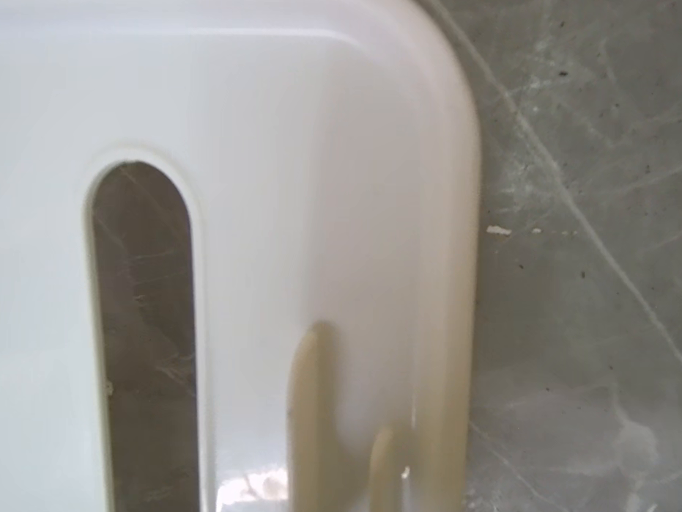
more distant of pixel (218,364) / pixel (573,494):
pixel (573,494)
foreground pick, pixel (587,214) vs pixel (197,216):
pixel (197,216)
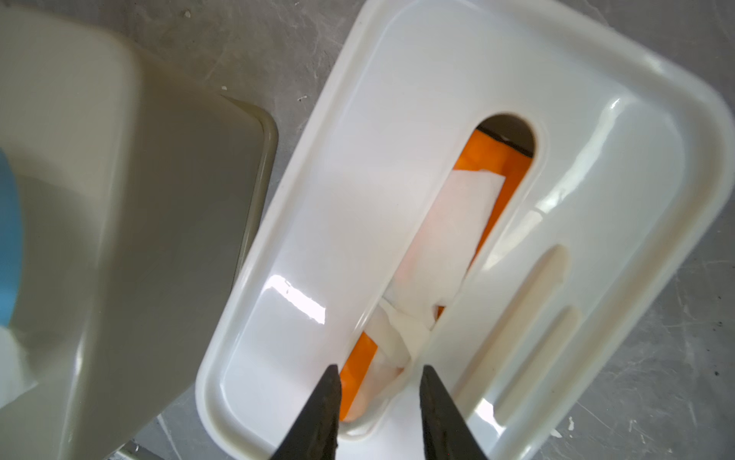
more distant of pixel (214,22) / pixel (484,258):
pixel (214,22)
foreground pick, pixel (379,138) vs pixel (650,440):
pixel (379,138)
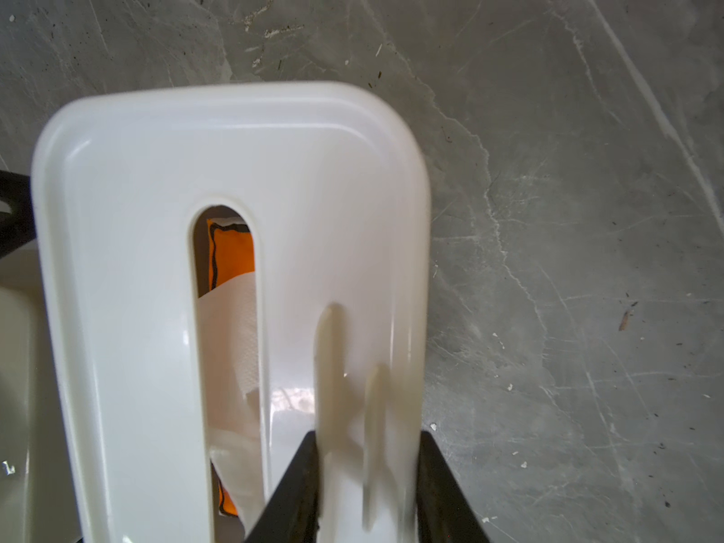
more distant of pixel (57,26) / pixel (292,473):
pixel (57,26)
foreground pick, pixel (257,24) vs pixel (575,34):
pixel (575,34)
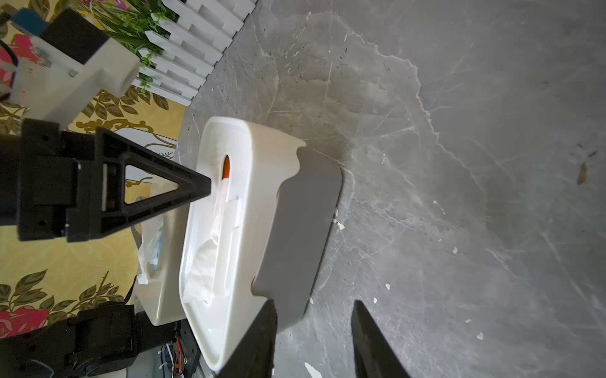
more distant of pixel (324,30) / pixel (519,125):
pixel (324,30)
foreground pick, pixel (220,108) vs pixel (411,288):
pixel (411,288)
